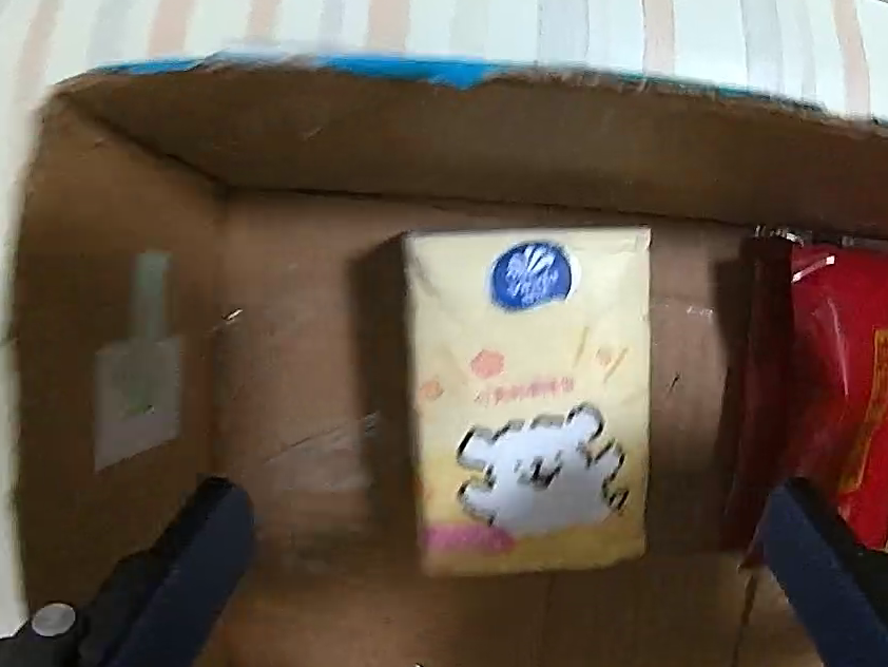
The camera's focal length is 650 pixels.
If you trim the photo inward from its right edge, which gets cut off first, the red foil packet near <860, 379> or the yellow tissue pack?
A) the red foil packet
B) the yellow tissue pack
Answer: A) the red foil packet
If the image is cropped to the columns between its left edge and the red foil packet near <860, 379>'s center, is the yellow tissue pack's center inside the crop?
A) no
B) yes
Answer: B) yes
